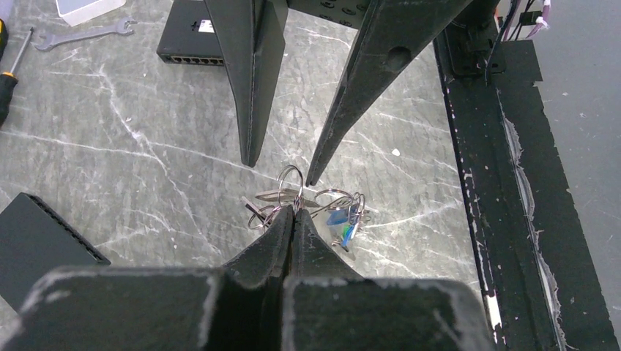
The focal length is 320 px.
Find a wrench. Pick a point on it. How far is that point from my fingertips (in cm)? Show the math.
Where the fingertips would meet: at (296, 214), depth ~ 14.9 cm
Wrench: at (53, 40), depth ~ 51.9 cm
Forward = object depth - fingertip depth = 51.9 - 14.9 = 37.0 cm
Right of the fingertips ~ -42.0 cm
Down from the fingertips ~ -24.5 cm
Total distance = sqrt(forward**2 + right**2 + down**2) = sqrt(37.0**2 + (-42.0)**2 + (-24.5)**2) = 61.1 cm
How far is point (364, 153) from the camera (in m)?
0.411
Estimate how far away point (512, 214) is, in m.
0.369
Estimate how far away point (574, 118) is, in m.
0.392
